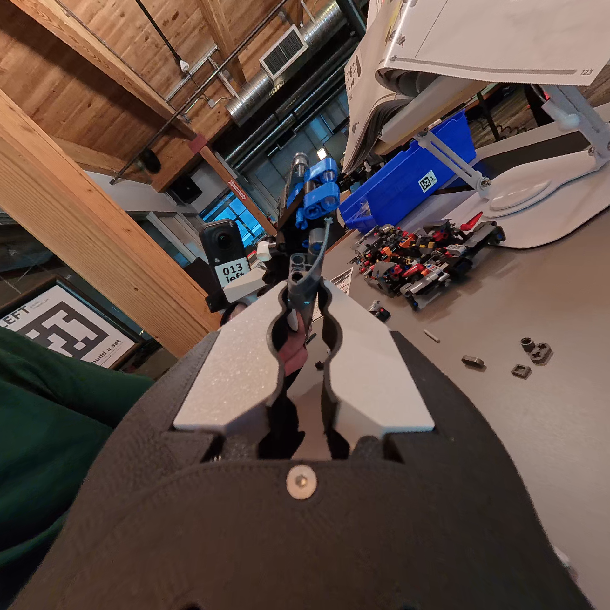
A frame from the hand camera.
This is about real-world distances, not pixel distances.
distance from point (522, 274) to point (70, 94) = 445 cm
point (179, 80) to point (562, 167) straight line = 526 cm
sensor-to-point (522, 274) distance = 24 cm
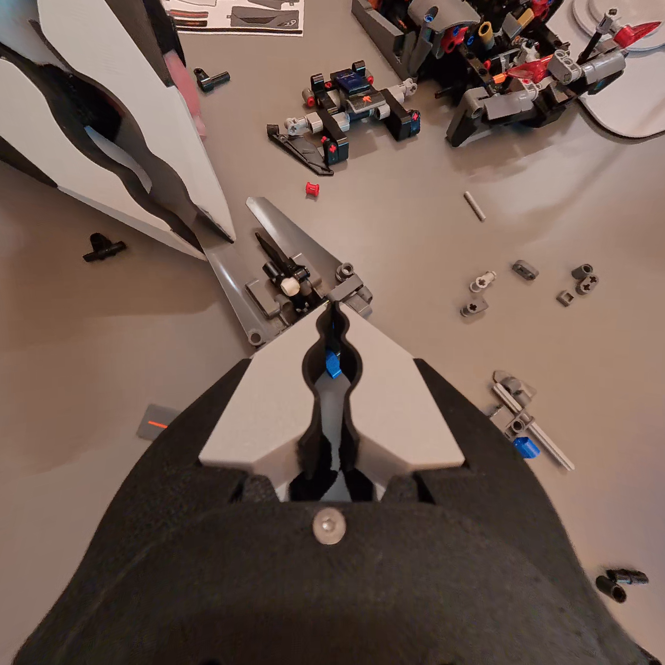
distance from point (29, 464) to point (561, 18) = 50 cm
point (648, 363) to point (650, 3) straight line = 33 cm
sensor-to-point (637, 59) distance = 23 cm
